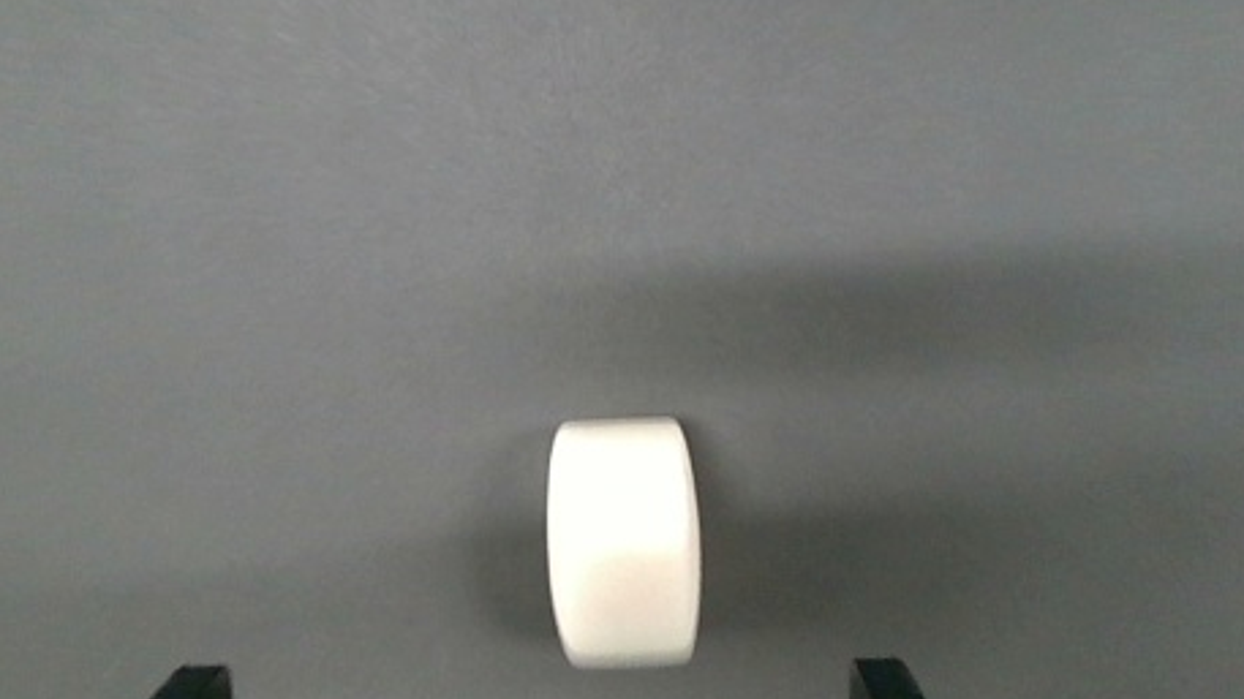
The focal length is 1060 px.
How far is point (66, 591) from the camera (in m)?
0.30
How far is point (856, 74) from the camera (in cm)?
26.6
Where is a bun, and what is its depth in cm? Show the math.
Location: (624, 542)
Edge pixels: (624, 420), (624, 667)
Span in pixels = 667 - 420 = 247 px
True span ≈ 6.2 cm
Distance = focal length * true span / span in pixels = 1060 * 6.2 / 247 = 26.6 cm
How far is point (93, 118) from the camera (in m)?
0.27
